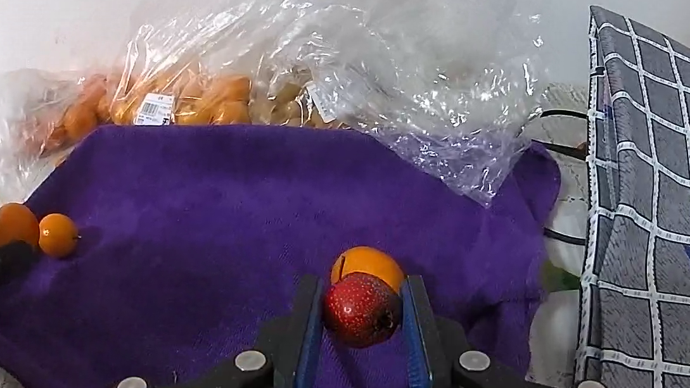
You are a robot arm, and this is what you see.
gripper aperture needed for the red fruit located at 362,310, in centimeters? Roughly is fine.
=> 2 centimeters
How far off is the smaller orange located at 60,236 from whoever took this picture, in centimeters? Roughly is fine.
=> 20 centimeters
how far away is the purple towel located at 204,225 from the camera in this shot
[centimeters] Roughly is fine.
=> 24 centimeters
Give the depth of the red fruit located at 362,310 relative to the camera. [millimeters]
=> 107 millimeters
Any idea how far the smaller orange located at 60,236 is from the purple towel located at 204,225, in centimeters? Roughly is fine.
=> 11 centimeters
